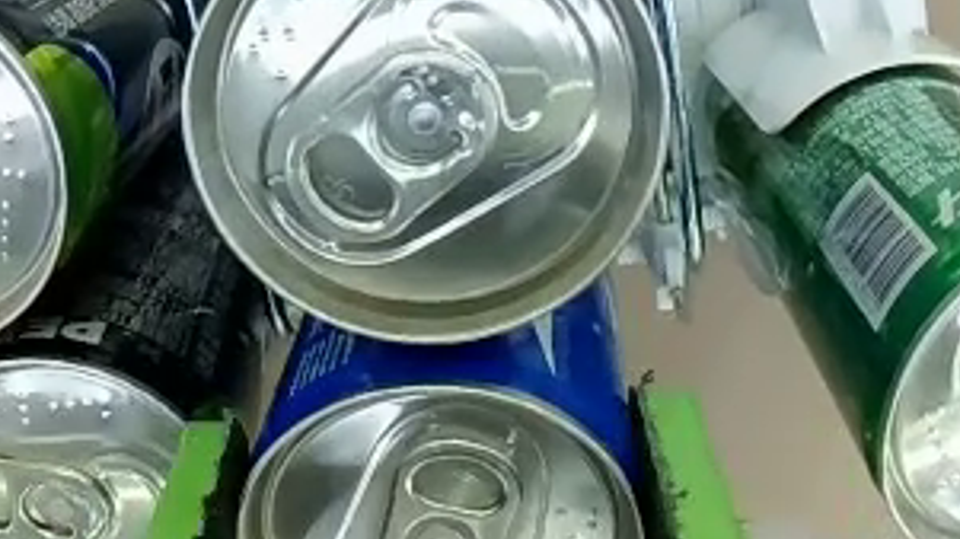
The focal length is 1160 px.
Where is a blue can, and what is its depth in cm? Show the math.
Position in the image: (438, 527)
Edges: (240, 527), (632, 478)
Apparent size = √((632 − 240)² + (527 − 478)²) = 395 px
Actual size ≈ 4.7 cm
Depth = focal length × actual size ÷ apparent size = 1160 × 4.7 ÷ 395 = 13.8 cm
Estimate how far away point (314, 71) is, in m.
0.120
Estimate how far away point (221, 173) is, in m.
0.124
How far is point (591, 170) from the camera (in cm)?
12.1
